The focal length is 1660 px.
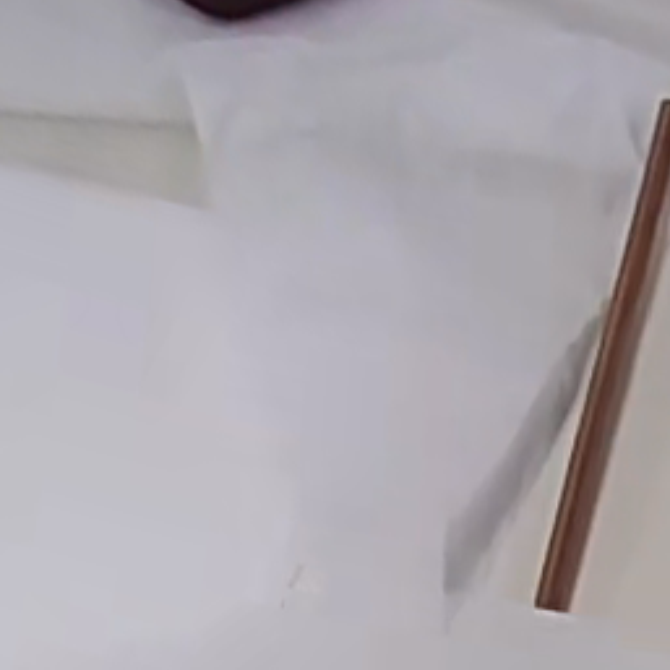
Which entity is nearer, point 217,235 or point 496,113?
point 217,235

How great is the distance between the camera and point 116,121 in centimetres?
46.1

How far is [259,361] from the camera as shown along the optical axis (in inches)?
14.74

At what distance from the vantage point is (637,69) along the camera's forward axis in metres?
0.440

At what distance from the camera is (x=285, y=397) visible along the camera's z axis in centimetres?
36.7

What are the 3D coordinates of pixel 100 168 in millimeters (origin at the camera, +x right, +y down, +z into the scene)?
(-61, -43, 438)

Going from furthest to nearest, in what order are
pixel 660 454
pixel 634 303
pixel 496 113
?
pixel 496 113 → pixel 634 303 → pixel 660 454

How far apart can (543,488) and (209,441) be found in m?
0.074

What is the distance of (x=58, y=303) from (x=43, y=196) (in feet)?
0.124

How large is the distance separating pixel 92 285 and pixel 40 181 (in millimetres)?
42

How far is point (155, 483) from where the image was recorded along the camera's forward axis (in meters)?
0.361

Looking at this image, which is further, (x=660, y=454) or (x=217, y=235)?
(x=217, y=235)

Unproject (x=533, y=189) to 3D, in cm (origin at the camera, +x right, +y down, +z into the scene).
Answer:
(5.0, -3.7, 41.9)

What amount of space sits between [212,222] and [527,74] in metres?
0.103

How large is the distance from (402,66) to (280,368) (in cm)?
12.4

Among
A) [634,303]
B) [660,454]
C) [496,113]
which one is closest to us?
[660,454]

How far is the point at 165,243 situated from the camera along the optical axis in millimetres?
407

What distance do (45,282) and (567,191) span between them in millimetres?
131

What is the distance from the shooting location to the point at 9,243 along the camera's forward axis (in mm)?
420

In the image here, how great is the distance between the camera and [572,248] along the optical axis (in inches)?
15.92

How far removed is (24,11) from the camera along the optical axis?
516mm

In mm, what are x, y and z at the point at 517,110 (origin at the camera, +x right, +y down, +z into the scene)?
(48, -59, 441)

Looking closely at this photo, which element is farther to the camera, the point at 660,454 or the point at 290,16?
the point at 290,16
